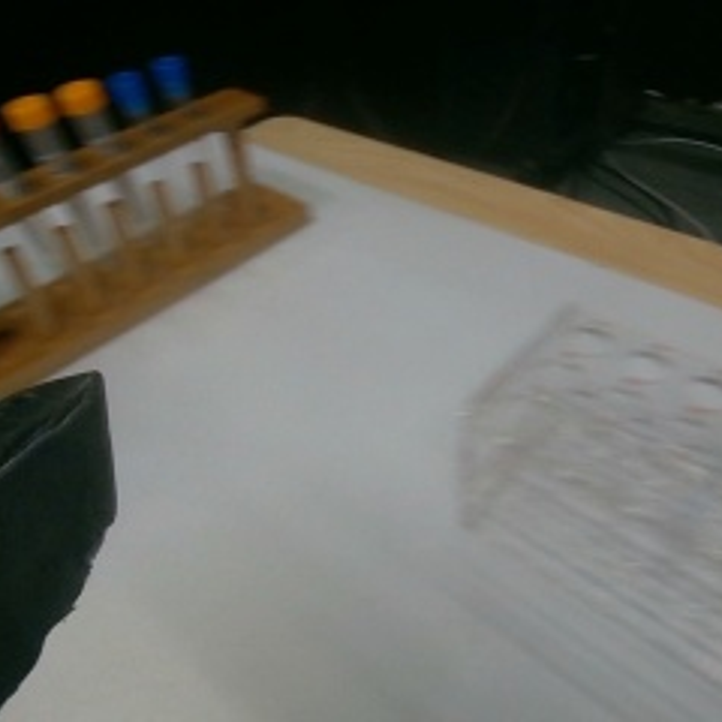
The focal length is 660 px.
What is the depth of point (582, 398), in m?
0.237
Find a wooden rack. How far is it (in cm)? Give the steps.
Location: (16, 341)
Edge pixels: (68, 175), (132, 325)
Span in pixels = sqrt((132 - 68)**2 + (325 - 175)**2) = 163 px
Real span ~ 9.1 cm
Distance from the camera = focal length * real span / span in pixels = 660 * 9.1 / 163 = 36.8 cm
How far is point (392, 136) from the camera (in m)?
1.626
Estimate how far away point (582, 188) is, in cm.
170.4
